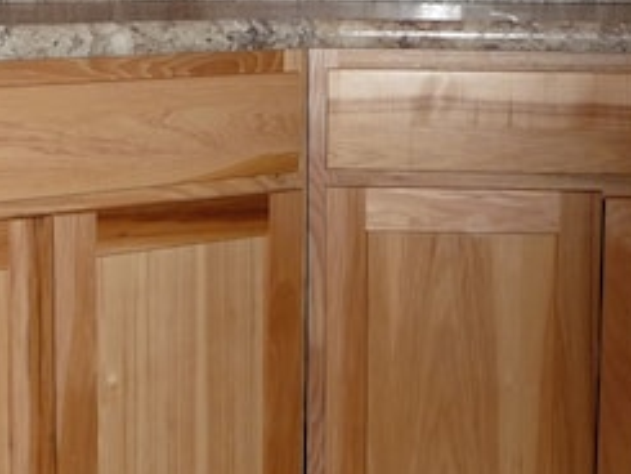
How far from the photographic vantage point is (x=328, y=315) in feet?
6.10

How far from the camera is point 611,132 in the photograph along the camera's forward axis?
5.87 feet

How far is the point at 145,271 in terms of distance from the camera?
1695 millimetres

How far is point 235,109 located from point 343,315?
0.33 meters

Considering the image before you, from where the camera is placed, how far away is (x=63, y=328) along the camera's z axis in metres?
1.64

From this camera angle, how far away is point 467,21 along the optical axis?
1794 mm

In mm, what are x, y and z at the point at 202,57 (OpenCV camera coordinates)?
(-140, -221, 1672)

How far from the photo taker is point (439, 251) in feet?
6.03

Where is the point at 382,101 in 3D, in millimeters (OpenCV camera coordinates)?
(88, -178, 1790)

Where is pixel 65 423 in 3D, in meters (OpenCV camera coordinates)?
(-0.31, 0.23, 1.67)

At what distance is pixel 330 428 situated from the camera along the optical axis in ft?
6.20

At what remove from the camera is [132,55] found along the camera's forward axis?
1.61 m

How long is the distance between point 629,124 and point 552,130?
0.10 meters

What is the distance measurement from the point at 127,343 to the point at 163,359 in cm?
6

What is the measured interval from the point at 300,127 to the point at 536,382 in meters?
0.47

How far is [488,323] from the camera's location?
1862 mm

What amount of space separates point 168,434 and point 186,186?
0.32 m

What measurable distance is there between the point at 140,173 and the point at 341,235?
0.31 m
